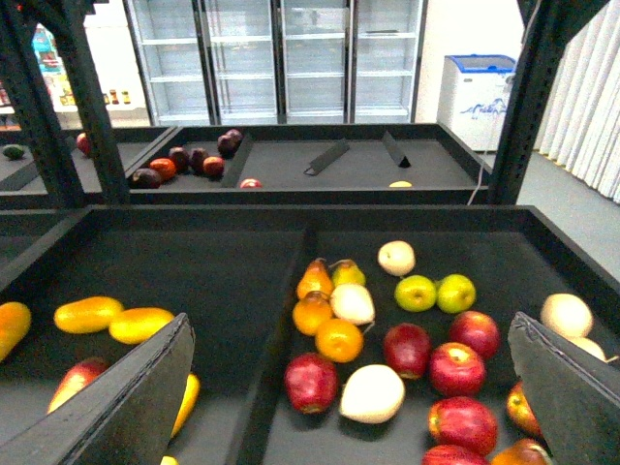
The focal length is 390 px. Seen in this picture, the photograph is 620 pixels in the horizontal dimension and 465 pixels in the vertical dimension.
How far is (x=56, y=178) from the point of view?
100.1 cm

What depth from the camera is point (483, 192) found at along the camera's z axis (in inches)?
43.03

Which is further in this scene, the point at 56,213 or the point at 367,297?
the point at 56,213

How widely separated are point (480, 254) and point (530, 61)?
1.467 ft

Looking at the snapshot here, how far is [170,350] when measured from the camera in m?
0.085

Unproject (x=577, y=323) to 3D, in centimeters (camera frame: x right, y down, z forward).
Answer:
(45.3, 14.6, 64.8)

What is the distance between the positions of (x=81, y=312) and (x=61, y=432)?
0.746 m

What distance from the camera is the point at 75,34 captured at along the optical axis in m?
0.905

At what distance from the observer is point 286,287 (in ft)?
2.377

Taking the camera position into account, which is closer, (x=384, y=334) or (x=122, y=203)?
(x=384, y=334)

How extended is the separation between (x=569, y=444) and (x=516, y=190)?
3.598 ft

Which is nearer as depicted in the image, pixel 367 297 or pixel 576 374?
pixel 576 374

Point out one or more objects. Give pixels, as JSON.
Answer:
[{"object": "small dark green fruit", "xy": [15, 151]}]

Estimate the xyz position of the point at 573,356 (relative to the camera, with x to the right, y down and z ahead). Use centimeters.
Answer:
(5.6, 2.6, 8.2)

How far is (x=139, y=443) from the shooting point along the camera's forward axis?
0.076 metres

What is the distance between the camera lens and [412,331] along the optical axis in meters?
0.627

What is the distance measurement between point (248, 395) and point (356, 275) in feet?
1.150

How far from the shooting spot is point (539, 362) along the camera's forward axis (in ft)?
0.283
